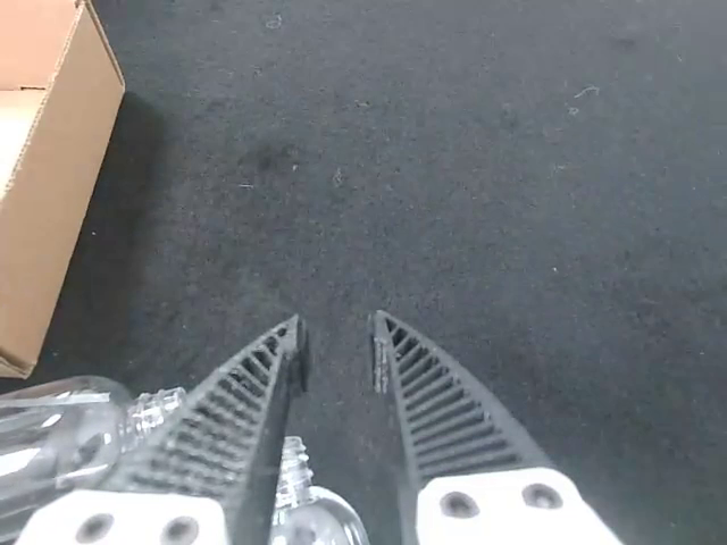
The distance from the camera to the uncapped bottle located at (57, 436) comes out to 15.4 cm.
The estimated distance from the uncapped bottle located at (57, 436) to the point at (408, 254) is 14.1 cm.
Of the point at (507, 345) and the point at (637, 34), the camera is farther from the point at (637, 34).
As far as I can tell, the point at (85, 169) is 22.3 cm from the camera.
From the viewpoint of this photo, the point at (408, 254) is 22.1 cm away.
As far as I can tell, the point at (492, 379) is 19.5 cm from the camera.
